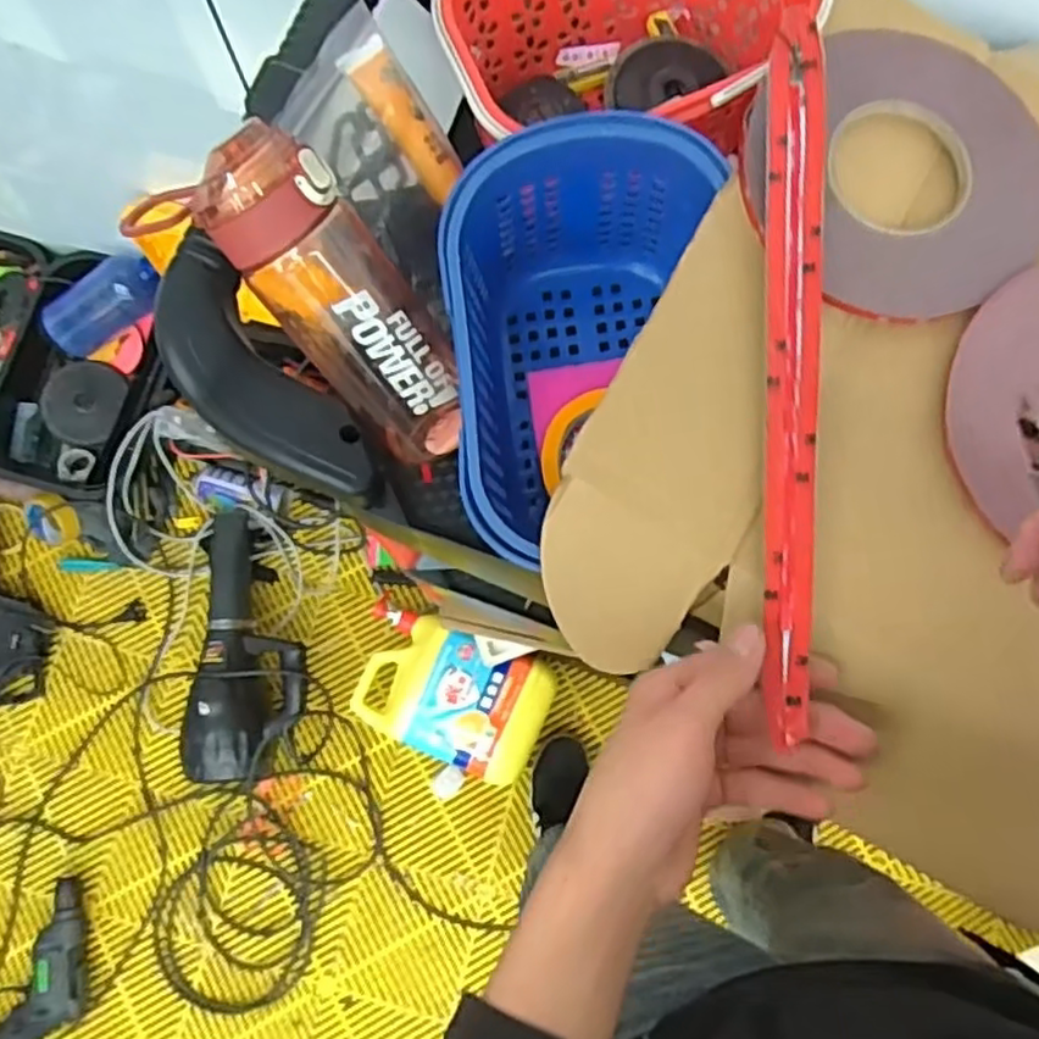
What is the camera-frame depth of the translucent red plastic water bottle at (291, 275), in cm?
47.1
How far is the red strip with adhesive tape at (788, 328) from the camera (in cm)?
41.3
